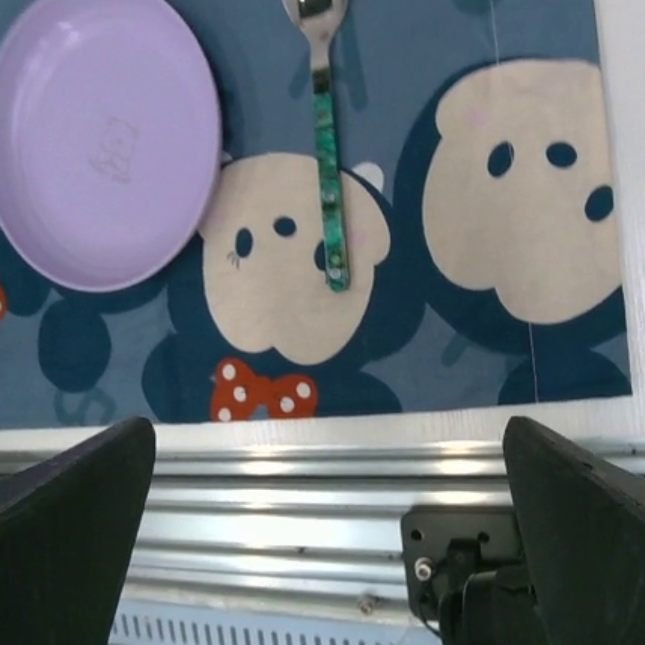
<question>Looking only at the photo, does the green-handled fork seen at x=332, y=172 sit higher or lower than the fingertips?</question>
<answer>In the photo, the green-handled fork seen at x=332, y=172 appears higher than the fingertips.</answer>
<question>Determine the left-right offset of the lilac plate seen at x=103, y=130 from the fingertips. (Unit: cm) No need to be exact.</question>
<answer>The lateral shift required before the jaws line up with the lilac plate seen at x=103, y=130 is 16 cm left.</answer>
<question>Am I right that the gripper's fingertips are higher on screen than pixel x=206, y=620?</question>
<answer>Yes.</answer>
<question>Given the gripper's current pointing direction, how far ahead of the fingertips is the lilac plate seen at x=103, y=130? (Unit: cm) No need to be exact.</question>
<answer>Depth-wise, along the approach, the lilac plate seen at x=103, y=130 lies in front of the fingers by 30 cm.</answer>
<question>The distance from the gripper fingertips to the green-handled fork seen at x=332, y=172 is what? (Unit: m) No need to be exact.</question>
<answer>From the fingertips, the distance to the green-handled fork seen at x=332, y=172 comes to 0.23 m.</answer>
